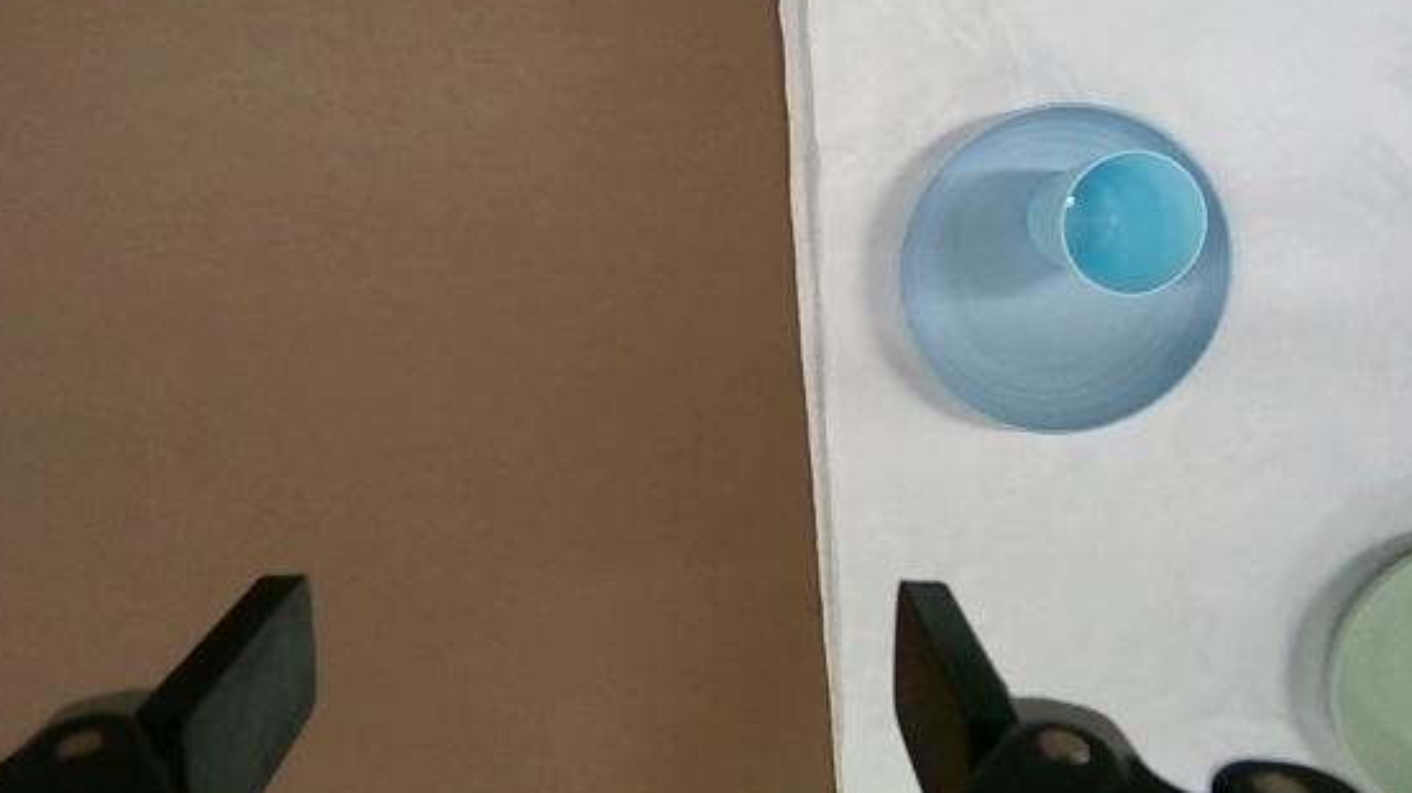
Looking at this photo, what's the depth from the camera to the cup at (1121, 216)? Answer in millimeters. 574 mm.
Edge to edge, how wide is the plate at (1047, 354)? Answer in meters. 0.193 m.
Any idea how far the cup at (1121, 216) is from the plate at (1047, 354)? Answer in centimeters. 9.4 cm.
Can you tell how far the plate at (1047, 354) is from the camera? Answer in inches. 23.9 in.
